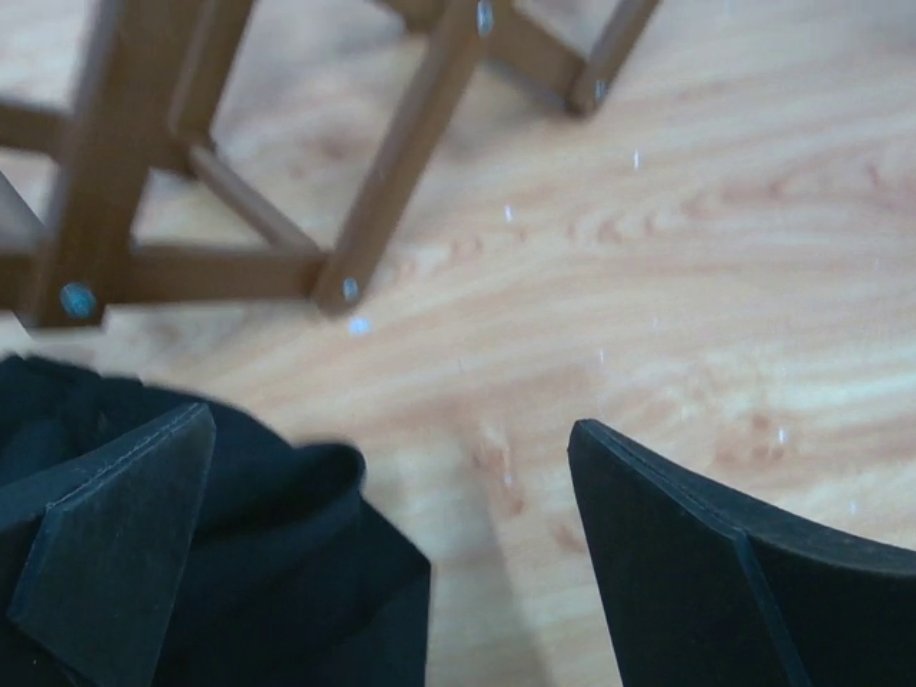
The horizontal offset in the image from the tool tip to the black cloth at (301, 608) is 2.4 centimetres to the left.
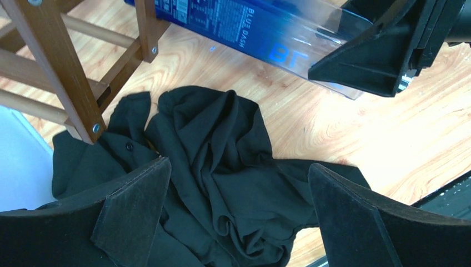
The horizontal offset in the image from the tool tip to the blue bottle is 4.2 centimetres to the right.
